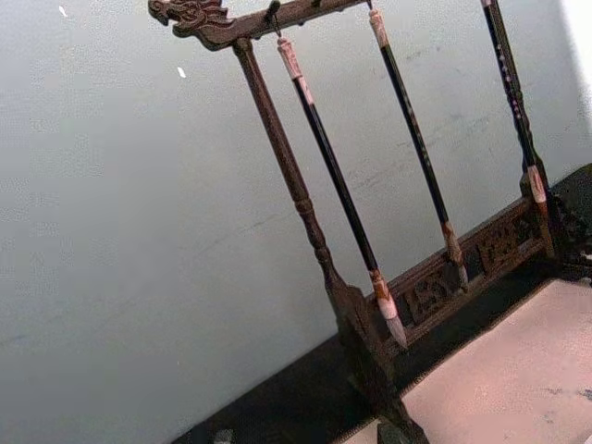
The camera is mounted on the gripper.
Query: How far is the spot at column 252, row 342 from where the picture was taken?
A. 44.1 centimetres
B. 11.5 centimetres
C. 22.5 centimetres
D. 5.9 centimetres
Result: A.
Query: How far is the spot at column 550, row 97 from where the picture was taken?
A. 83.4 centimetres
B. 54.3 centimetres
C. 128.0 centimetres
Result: B.
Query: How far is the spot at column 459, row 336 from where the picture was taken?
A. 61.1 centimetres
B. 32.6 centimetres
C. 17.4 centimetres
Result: B.
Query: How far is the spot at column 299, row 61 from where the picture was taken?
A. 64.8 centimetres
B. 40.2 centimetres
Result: B.
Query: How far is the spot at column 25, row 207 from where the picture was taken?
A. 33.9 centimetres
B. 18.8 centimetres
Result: A.
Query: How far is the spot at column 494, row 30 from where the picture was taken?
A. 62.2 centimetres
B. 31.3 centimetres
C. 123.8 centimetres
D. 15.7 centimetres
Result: B.
